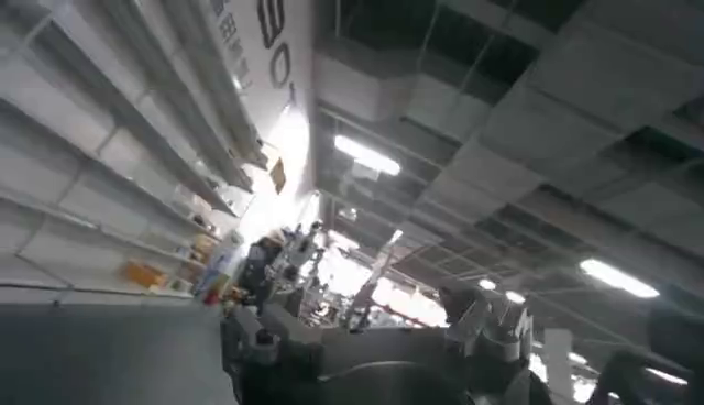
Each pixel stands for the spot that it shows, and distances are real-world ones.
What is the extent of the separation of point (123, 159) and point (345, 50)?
3.286 m

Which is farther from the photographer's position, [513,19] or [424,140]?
[424,140]

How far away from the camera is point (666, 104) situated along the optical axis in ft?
8.363

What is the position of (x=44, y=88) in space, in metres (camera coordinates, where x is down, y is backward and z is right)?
(-0.542, -1.617, -1.400)

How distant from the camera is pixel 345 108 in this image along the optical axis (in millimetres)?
5650

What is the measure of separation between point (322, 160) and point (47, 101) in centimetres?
664.7

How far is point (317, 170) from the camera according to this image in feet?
28.670

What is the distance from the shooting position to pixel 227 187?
4.135m

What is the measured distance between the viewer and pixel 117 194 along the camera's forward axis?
2422 mm

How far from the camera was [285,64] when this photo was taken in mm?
4116

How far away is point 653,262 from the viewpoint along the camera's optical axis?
4.692m

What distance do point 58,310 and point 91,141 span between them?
0.948 m

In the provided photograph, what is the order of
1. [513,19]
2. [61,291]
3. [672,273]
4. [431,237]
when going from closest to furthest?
[61,291] → [513,19] → [672,273] → [431,237]

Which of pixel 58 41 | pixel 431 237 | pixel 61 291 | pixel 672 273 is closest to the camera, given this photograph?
pixel 58 41

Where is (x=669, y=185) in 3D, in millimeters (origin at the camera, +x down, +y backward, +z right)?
(-245, -3650, 3170)

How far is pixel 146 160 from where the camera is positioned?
2.543 m

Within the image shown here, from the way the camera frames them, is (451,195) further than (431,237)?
No

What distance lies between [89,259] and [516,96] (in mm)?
3657

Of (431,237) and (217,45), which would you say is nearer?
(217,45)

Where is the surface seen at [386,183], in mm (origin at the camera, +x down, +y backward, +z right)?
(-571, -7913, 651)

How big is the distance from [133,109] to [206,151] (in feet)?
4.312

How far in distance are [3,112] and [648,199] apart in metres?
5.264

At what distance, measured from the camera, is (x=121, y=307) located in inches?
104.17
